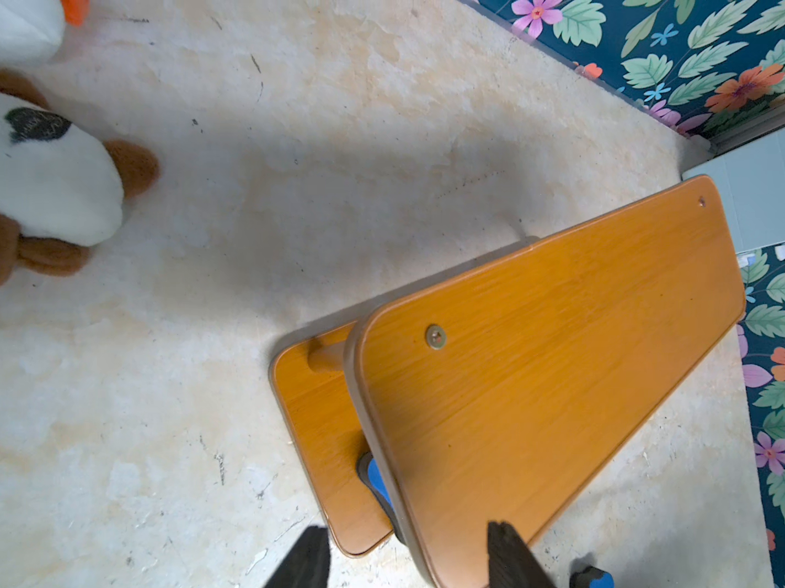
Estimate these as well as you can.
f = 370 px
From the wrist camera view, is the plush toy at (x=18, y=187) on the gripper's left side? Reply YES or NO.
YES

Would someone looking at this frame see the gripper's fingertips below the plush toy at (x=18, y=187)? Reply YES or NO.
YES.

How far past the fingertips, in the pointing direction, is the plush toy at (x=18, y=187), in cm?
10.6 cm ahead.

